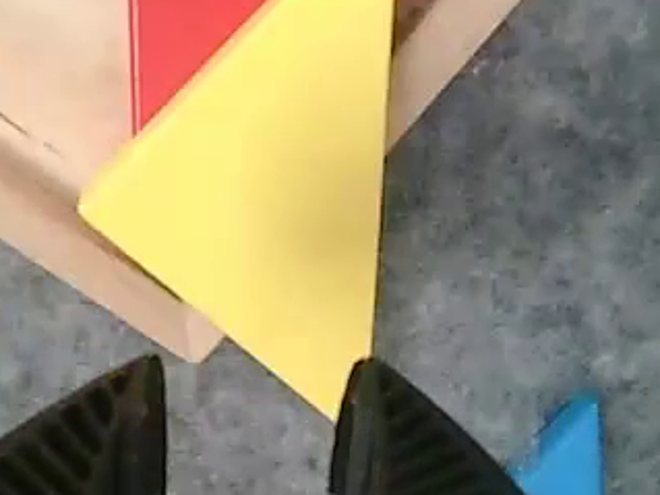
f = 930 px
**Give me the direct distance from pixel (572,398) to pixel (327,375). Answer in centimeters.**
5.2

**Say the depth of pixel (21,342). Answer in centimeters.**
17.7

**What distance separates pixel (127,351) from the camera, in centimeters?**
18.0

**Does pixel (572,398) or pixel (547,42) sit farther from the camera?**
pixel (572,398)

